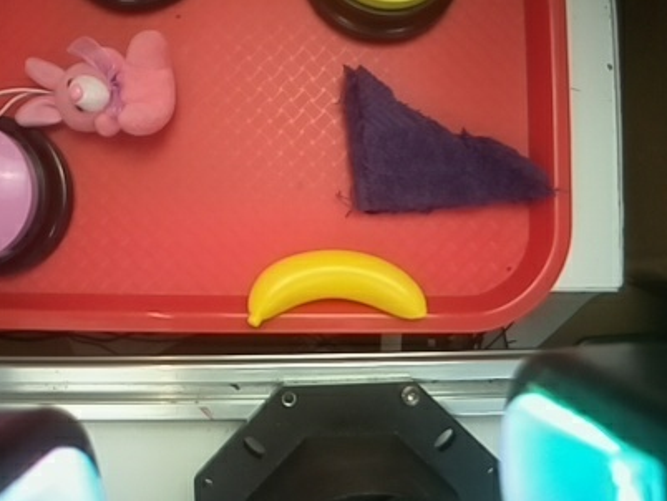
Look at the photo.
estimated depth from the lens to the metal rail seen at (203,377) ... 273 millimetres
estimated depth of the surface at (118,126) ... 260 millimetres
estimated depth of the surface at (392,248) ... 290 millimetres
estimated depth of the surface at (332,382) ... 270 millimetres
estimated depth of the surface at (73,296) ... 281 millimetres
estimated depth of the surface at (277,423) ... 262 millimetres
